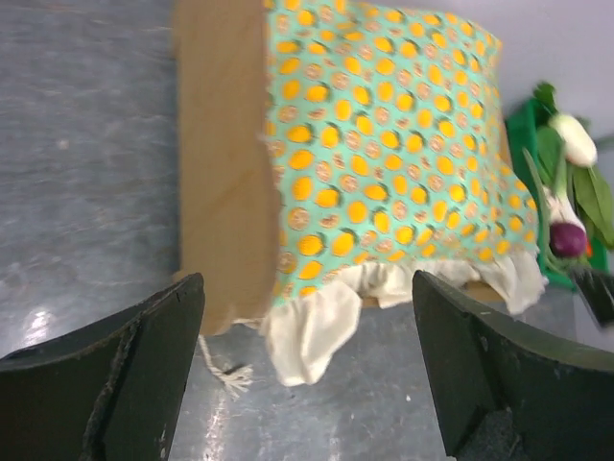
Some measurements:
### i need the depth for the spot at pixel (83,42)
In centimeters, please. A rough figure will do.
42

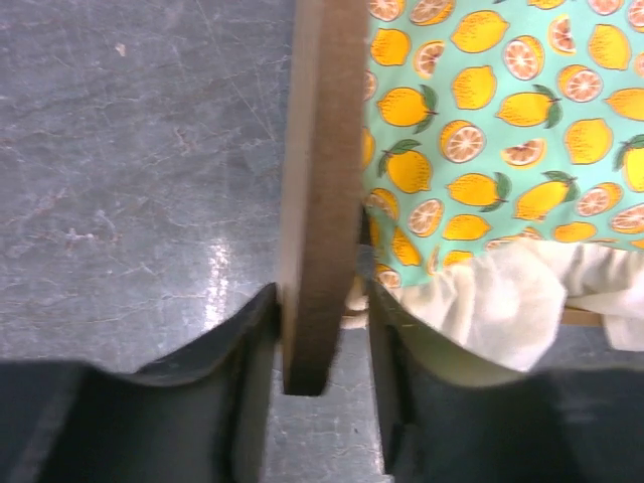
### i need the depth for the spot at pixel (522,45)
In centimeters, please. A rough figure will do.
18

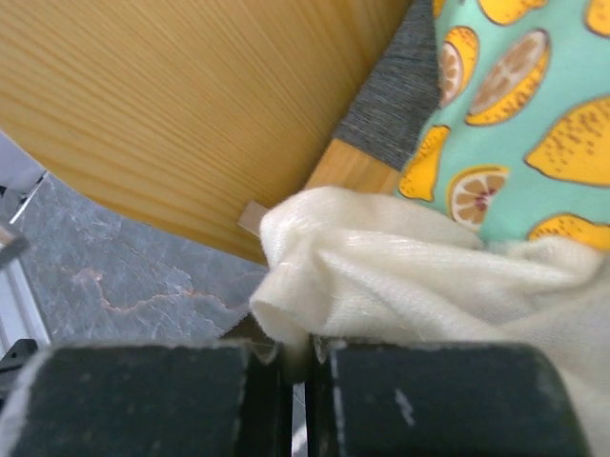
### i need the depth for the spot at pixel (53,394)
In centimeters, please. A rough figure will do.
3

